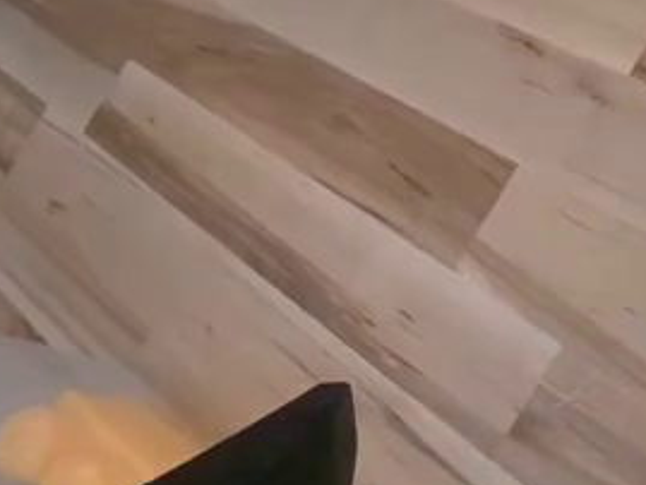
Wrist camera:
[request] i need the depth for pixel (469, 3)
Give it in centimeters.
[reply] Depth: 30.1 cm.
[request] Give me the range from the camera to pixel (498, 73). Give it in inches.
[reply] Approximately 11.2 in.
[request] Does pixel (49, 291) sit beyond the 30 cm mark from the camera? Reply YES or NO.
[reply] YES
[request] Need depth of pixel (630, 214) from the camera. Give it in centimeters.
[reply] It's 23.6 cm away.
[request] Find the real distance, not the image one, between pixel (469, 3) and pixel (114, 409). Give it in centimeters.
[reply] Somewhere around 20.6 cm.
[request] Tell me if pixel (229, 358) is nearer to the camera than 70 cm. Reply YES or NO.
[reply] YES
